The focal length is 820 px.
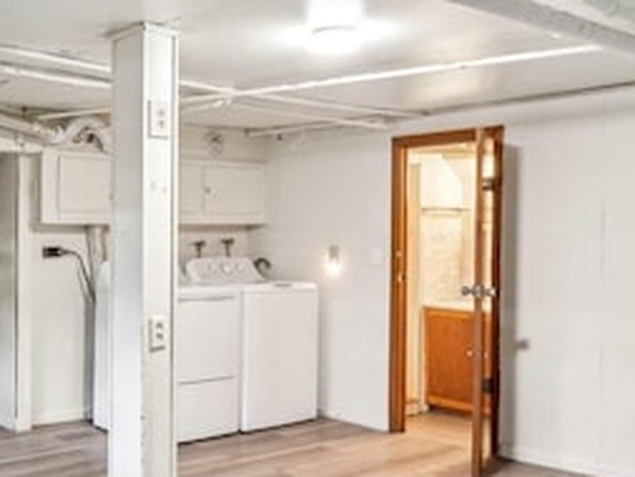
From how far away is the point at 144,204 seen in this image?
3.10 m

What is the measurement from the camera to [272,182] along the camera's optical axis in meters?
6.79

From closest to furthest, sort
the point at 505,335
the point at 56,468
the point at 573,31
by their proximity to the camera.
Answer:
the point at 573,31 < the point at 56,468 < the point at 505,335

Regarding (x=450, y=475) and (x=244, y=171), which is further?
(x=244, y=171)

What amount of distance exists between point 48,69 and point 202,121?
210 cm

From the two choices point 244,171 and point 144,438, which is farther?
point 244,171

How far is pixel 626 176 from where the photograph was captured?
4.99m

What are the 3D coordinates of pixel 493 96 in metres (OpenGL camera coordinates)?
(1.00, 0.85, -5.19)

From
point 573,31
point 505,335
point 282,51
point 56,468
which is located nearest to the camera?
point 573,31

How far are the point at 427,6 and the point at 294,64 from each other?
1107 mm

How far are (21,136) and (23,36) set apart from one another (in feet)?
6.48

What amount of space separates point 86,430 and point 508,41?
362 centimetres

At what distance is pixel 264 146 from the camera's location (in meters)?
6.81

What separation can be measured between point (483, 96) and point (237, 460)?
8.62 ft

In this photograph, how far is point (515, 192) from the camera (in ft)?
17.8

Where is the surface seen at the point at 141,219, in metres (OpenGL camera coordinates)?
(-0.68, 0.07, -3.10)

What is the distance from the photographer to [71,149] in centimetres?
548

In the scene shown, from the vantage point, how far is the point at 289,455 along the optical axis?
5.16m

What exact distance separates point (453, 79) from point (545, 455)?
2377mm

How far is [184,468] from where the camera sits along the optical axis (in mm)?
4741

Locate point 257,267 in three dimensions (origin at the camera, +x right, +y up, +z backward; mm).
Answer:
(-516, -235, -6754)

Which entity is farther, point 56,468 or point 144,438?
point 56,468

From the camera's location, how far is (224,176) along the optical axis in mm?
6462
